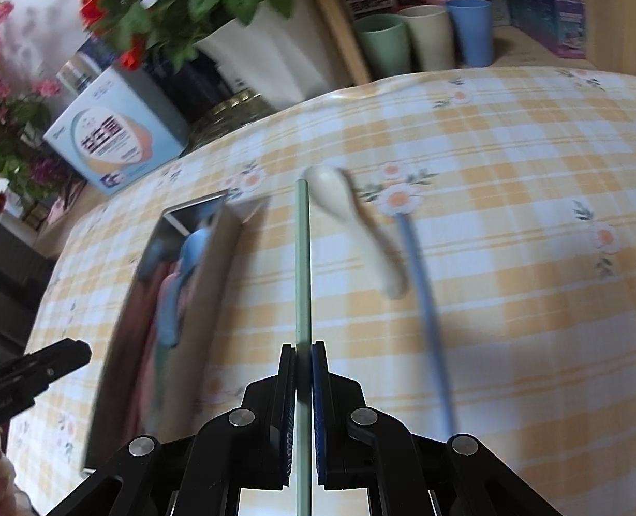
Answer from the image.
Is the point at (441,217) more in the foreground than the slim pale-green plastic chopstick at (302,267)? No.
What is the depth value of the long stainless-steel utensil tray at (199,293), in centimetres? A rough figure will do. Approx. 24 centimetres.
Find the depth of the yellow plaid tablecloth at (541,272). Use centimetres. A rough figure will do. Approx. 18 centimetres.
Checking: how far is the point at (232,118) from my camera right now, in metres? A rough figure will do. Approx. 0.56 metres.
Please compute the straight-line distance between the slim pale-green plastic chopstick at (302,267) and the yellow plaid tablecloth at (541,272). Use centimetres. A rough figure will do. Approx. 16 centimetres.
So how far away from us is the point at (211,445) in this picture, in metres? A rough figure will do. Approx. 0.06 metres.
